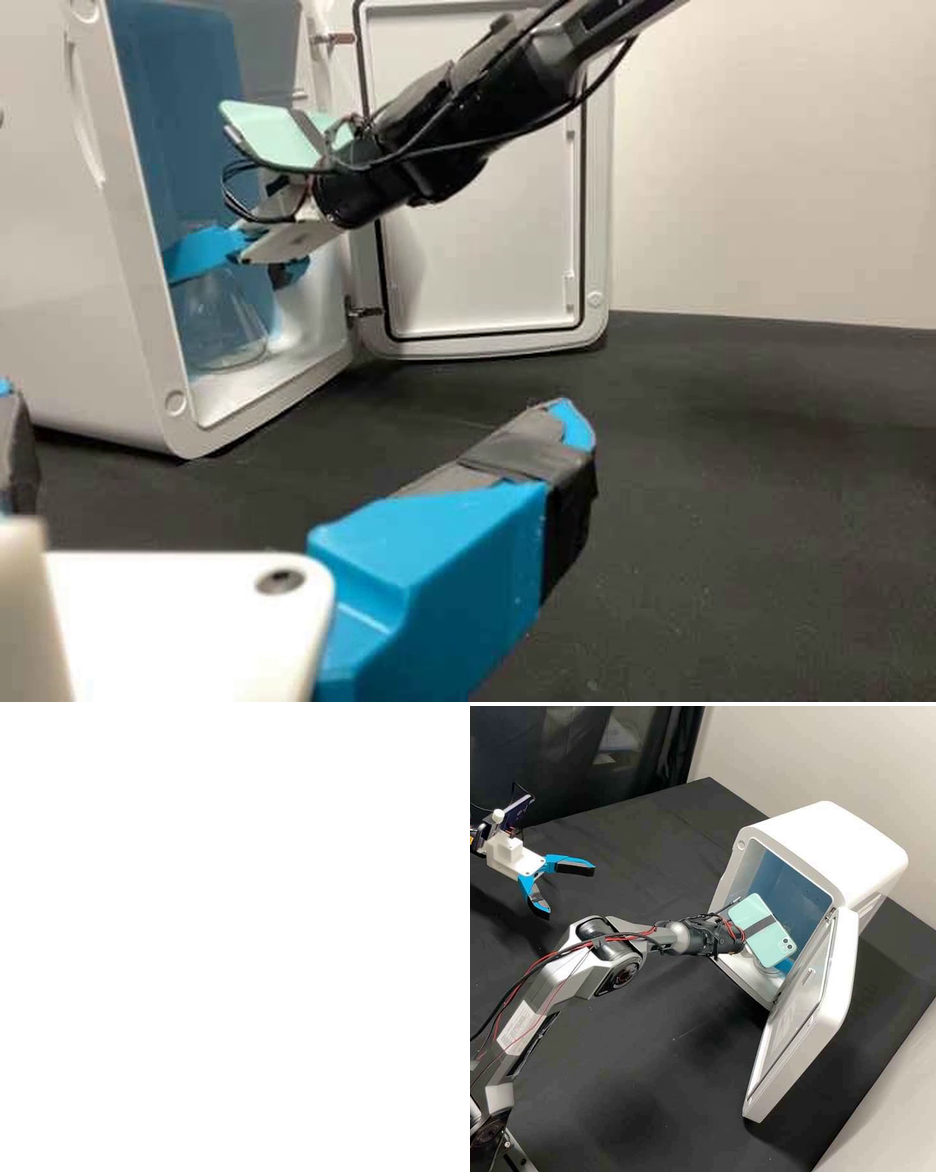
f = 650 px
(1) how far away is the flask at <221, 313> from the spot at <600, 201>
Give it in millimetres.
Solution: 404 millimetres
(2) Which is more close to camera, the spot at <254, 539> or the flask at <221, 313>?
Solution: the spot at <254, 539>
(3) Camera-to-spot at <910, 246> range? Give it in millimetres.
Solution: 716 millimetres
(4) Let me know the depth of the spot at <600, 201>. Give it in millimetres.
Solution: 662 millimetres
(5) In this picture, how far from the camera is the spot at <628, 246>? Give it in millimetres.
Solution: 817 millimetres
